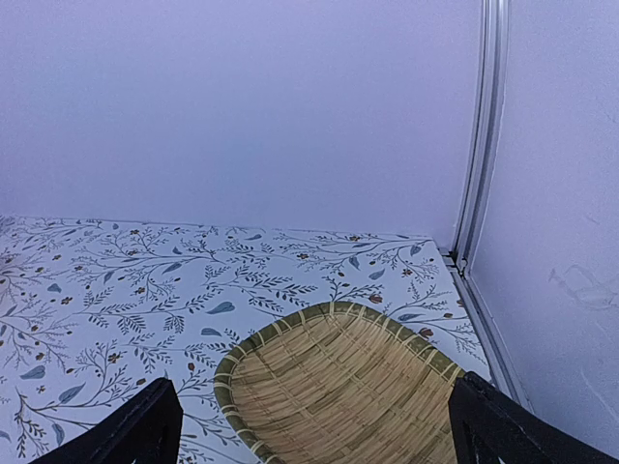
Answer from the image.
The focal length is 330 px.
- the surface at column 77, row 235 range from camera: 50 cm
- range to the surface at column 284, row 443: 20 cm
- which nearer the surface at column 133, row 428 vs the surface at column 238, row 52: The surface at column 133, row 428
